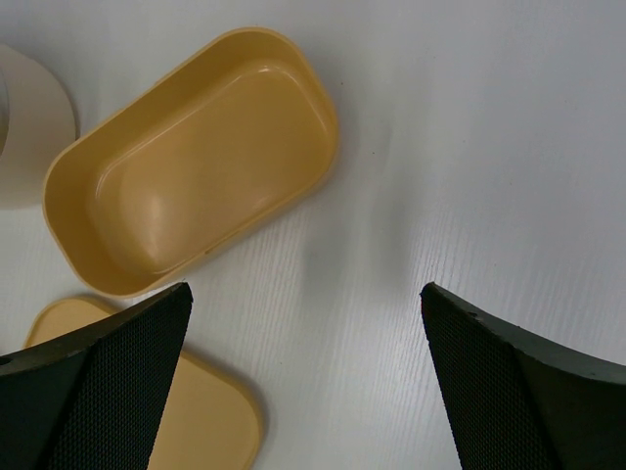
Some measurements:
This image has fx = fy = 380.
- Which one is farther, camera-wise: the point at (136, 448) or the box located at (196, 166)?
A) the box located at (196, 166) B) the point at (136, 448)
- A
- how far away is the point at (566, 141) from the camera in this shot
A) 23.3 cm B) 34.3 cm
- A
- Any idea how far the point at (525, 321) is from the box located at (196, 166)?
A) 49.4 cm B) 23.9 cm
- B
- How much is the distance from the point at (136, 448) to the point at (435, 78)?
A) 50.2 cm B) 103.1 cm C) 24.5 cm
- C
